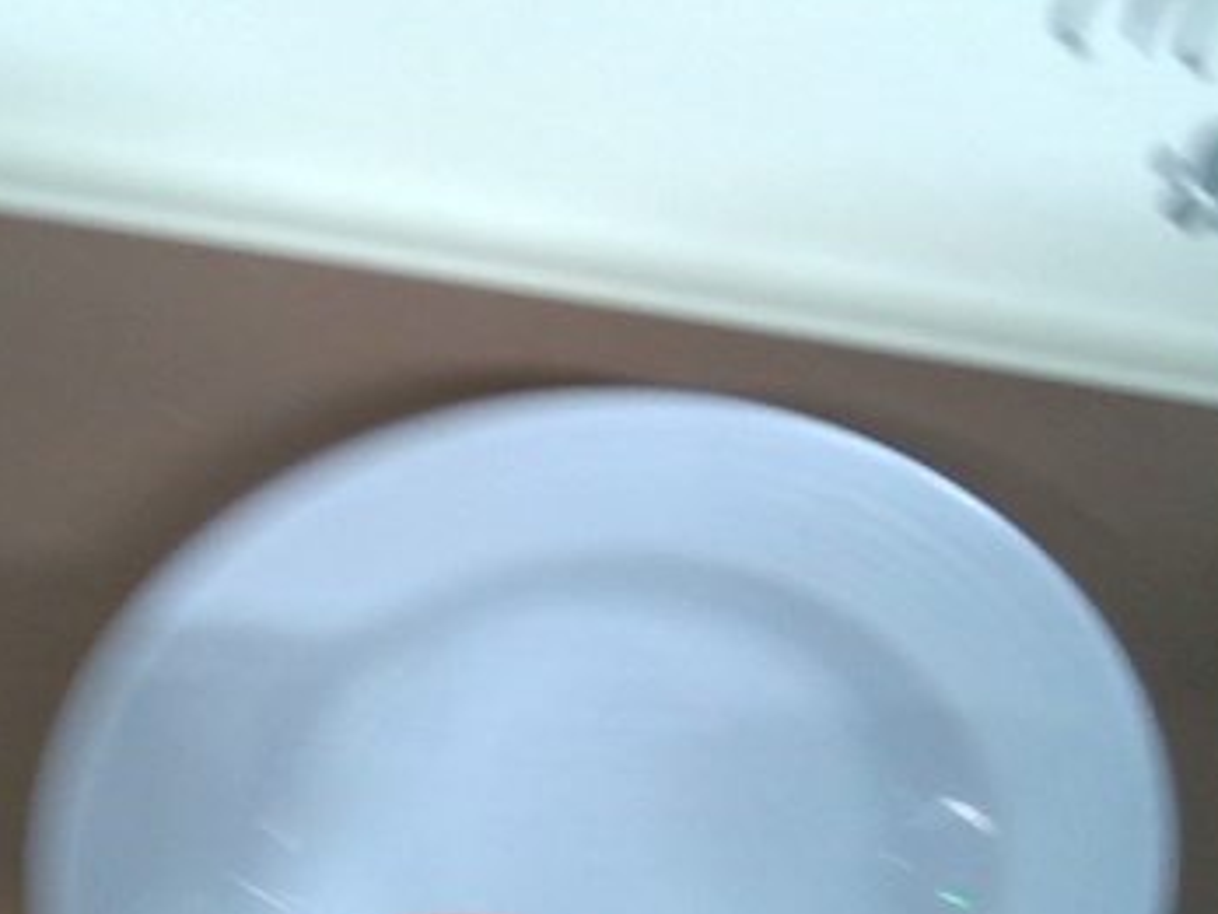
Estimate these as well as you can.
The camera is 25.2 centimeters above the table.
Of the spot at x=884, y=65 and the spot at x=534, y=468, the spot at x=884, y=65 is lower.
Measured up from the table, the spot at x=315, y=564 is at 2.0 centimeters.
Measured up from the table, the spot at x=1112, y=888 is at 2.1 centimeters.
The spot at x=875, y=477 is 2.6 centimeters above the table.
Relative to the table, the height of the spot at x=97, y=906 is 2.3 centimeters.
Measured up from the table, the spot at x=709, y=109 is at 0.0 centimeters.
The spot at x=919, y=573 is 2.1 centimeters above the table.
